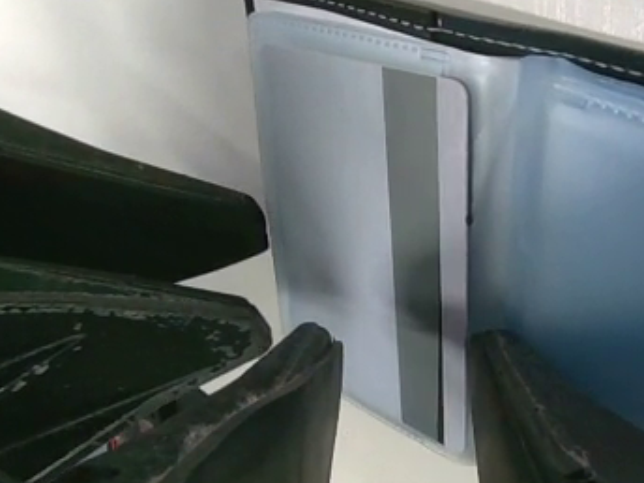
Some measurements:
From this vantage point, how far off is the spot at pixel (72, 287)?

148 mm, roughly.

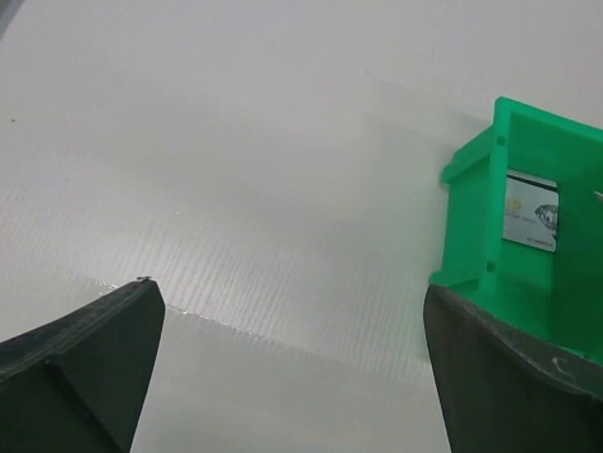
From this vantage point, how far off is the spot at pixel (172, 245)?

348 mm, roughly.

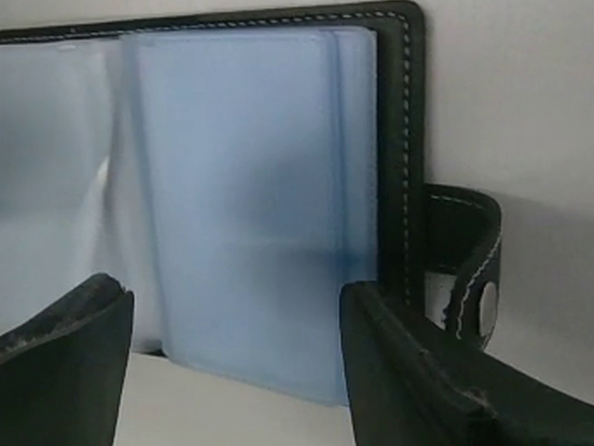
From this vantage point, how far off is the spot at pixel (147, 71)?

172 mm, roughly.

